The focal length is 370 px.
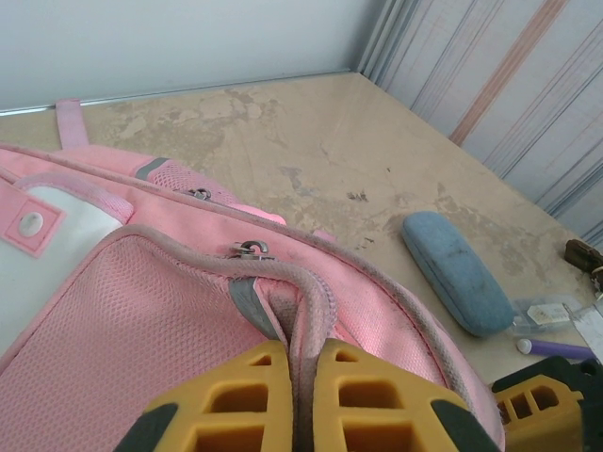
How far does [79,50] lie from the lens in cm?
46.4

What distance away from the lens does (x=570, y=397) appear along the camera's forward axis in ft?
0.547

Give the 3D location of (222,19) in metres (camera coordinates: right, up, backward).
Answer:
(-0.117, 0.319, -0.569)

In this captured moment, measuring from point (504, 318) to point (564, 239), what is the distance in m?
0.303

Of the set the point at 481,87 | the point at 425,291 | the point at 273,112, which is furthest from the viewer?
the point at 481,87

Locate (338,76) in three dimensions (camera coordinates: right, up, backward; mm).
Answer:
(82, 294, -734)

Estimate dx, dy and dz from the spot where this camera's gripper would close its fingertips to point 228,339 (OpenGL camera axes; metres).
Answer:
(-0.023, -0.002, -0.022)

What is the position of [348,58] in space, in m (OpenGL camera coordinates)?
(0.118, 0.386, -0.856)

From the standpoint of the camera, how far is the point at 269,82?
0.627 meters

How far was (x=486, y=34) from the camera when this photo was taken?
25.60 inches

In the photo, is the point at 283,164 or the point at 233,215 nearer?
the point at 233,215

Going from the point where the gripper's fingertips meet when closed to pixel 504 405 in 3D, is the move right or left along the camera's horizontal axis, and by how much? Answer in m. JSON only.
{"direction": "right", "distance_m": 0.104}

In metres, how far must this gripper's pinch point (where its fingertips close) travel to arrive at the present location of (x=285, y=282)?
0.020

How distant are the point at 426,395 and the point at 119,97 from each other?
523 millimetres

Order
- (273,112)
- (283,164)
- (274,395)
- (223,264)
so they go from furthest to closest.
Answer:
1. (273,112)
2. (283,164)
3. (223,264)
4. (274,395)

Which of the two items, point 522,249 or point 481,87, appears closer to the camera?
point 522,249

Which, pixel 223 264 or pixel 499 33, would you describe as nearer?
pixel 223 264

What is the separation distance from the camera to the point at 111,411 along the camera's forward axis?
0.401 feet

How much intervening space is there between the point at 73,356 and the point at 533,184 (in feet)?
2.494

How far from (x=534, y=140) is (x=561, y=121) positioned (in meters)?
0.048

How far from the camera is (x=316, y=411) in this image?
0.061 m

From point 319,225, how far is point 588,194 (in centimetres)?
51.3

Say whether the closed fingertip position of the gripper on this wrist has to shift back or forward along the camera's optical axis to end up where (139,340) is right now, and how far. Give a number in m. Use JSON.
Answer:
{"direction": "forward", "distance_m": 0.035}

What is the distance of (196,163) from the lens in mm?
431

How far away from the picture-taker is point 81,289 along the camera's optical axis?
5.72 inches

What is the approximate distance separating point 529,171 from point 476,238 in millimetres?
278

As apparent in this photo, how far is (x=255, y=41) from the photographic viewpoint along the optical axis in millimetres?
645
